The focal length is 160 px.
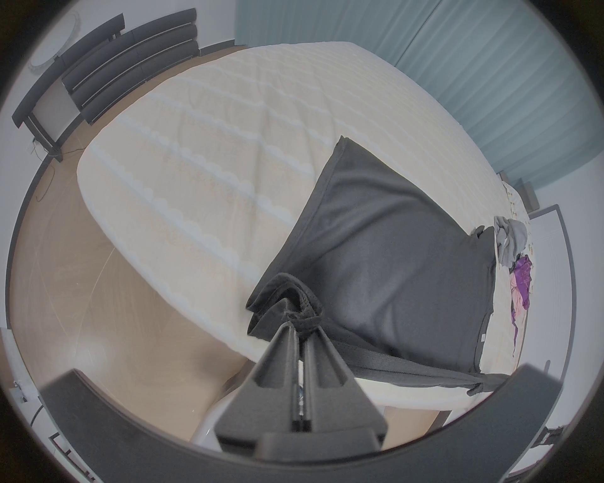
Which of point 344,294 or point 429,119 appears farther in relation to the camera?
point 429,119

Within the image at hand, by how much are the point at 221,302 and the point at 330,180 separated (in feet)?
0.69

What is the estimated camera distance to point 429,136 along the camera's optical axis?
0.38 meters

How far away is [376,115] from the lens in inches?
12.45

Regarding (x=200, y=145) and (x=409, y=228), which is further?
(x=409, y=228)

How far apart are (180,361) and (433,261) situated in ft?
2.71

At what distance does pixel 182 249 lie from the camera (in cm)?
16.2

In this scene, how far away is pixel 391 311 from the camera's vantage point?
0.20 meters

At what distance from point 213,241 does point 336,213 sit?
157 millimetres

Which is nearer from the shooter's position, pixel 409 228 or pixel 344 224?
pixel 344 224

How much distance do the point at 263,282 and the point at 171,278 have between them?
108 millimetres

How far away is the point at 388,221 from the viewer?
236 millimetres

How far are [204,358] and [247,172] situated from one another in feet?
2.14

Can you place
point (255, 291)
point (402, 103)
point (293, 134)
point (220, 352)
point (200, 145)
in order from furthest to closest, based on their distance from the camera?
point (220, 352) > point (402, 103) > point (293, 134) > point (200, 145) > point (255, 291)

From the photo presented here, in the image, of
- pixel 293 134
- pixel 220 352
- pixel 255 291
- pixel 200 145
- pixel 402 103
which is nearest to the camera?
pixel 255 291

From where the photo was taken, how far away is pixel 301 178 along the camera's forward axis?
0.22m

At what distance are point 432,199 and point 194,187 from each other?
1.343 ft

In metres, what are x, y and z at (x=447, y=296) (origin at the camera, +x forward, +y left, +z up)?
(0.235, -0.276, -0.104)

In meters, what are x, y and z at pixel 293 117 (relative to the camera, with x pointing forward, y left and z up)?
(0.247, 0.013, 0.217)

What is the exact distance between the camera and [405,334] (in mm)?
196

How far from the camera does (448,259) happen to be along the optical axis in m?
0.26

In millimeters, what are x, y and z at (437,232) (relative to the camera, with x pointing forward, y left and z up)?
(263, -265, 18)

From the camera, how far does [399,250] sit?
0.751ft
